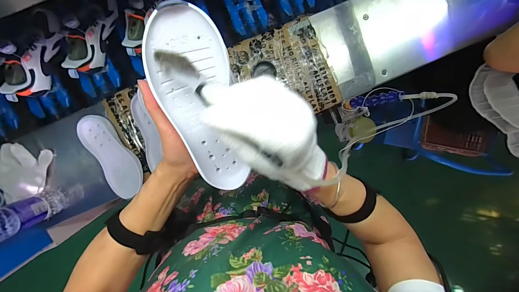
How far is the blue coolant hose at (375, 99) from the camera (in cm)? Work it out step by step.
Opposite edges: (346, 102), (403, 93)
Actual size ≈ 13.9 cm
Size in the image = √((403 - 346)² + (102 - 93)²) = 58 px
Focal length ≈ 230 px
Depth = focal length · actual size / size in the image = 230 · 13.9 / 58 = 55.1 cm
